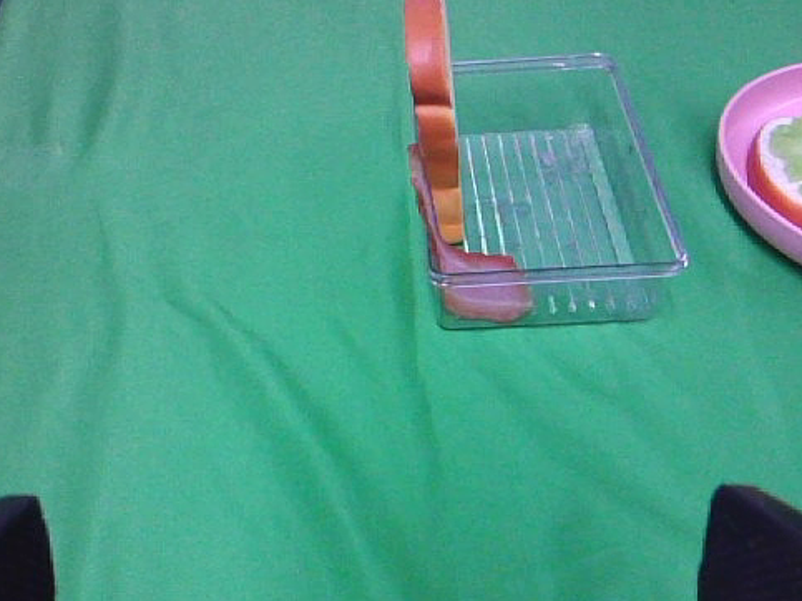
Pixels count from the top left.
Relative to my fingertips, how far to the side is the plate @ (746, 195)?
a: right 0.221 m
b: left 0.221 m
a

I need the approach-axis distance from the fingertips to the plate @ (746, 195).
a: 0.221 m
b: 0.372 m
b

